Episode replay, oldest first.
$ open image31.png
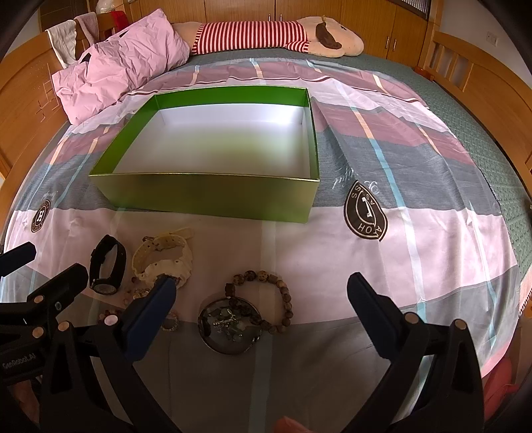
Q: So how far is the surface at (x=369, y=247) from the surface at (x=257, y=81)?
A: Around 48 cm.
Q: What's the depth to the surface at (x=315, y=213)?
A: The camera is 23 cm from the surface at (x=315, y=213).
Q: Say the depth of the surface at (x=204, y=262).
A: Approximately 20 cm.
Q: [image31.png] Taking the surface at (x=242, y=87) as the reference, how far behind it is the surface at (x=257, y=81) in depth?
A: Estimated 18 cm.
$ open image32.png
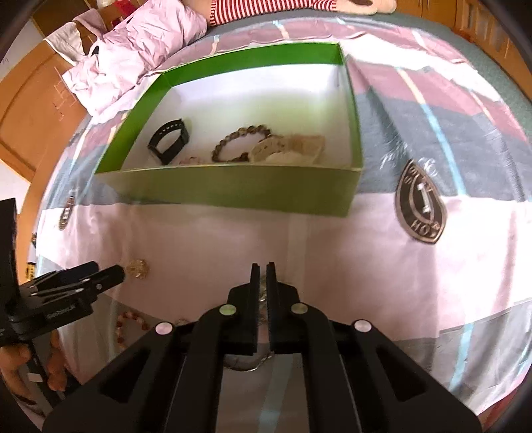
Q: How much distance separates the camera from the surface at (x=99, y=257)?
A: That's 22 cm.
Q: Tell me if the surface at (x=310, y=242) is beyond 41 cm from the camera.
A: No
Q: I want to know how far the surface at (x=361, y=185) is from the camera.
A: 17 cm from the camera.
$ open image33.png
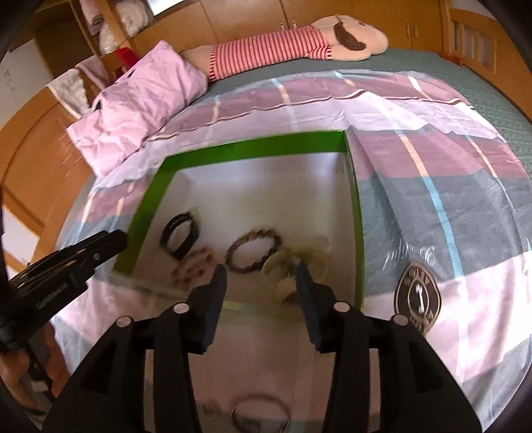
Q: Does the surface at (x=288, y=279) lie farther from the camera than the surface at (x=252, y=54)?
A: No
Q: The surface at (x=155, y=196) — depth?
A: 28 cm or so.
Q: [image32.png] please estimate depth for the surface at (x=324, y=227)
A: Close to 17 cm.
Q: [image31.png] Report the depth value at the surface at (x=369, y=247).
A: Roughly 20 cm.
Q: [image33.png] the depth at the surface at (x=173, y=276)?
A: About 25 cm.
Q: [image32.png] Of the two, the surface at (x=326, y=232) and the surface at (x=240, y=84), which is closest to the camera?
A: That would be the surface at (x=326, y=232).
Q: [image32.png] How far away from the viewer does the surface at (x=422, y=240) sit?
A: Looks like 13 cm.
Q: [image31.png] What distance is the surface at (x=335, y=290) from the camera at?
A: 18 cm, roughly.
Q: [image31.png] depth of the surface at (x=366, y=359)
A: Approximately 14 cm.
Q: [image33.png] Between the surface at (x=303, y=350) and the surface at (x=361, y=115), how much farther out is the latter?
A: The surface at (x=361, y=115) is farther by 17 cm.
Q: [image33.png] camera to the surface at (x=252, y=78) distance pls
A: That's 64 cm.
